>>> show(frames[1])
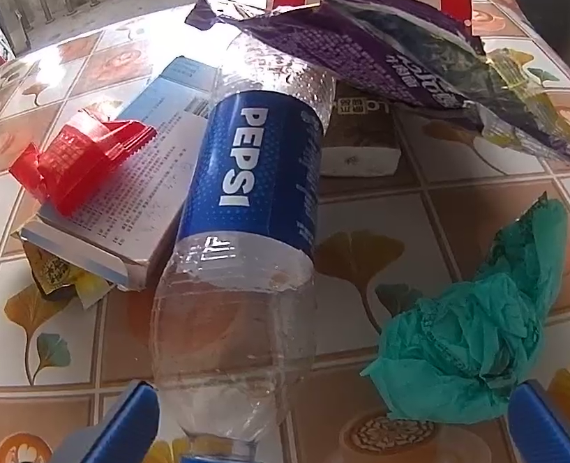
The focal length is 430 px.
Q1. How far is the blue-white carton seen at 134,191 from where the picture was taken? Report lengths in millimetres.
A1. Maybe 214 mm.

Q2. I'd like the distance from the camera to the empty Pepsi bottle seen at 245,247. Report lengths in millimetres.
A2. Close to 159 mm.

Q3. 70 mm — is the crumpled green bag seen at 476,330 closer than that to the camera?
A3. no

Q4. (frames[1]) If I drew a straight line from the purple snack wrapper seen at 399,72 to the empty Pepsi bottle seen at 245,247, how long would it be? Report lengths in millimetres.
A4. The distance is about 84 mm.

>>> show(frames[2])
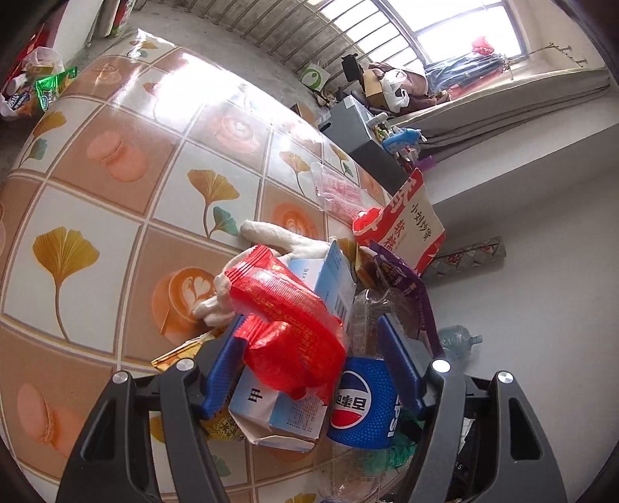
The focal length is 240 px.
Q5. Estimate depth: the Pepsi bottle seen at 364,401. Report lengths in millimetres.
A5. Somewhere near 159 mm.

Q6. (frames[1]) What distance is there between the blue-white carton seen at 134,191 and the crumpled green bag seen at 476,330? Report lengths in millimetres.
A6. About 174 mm apart.

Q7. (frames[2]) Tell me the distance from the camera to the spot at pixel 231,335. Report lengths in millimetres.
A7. I'd say 95 mm.

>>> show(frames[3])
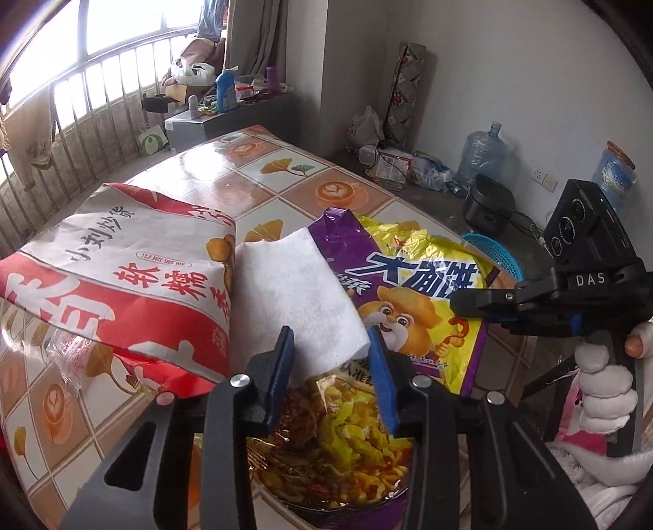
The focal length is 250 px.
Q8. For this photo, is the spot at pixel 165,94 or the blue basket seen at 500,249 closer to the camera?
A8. That would be the blue basket seen at 500,249.

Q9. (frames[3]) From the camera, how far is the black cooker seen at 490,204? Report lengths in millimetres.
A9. It's about 884 mm away.

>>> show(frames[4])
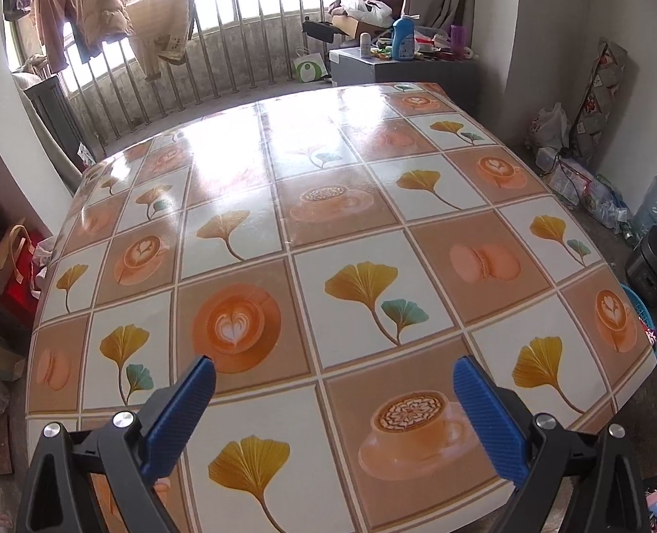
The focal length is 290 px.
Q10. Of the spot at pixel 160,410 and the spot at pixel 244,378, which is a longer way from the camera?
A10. That's the spot at pixel 244,378.

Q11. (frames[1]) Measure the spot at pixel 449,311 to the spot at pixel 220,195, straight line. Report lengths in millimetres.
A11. Approximately 98 mm.

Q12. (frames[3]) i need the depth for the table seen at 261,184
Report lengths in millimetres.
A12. About 281 mm from the camera.

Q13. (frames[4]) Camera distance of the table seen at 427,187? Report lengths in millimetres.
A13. Somewhere near 265 mm.

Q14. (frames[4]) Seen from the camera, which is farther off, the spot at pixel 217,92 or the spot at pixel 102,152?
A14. The spot at pixel 217,92 is deeper.

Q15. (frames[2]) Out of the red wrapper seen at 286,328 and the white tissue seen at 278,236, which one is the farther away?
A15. The white tissue.

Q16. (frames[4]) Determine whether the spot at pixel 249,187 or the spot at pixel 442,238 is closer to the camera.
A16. The spot at pixel 442,238 is closer.

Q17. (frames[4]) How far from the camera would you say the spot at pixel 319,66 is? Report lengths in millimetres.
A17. It's 1806 mm away.

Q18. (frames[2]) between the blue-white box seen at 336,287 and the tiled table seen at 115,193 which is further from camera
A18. The blue-white box, it's more distant.

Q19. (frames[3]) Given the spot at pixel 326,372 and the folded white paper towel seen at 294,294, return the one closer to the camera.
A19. Going with the spot at pixel 326,372.

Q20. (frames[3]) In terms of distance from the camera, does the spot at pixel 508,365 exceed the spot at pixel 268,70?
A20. no

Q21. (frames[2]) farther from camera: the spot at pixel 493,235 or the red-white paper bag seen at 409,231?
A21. The spot at pixel 493,235.

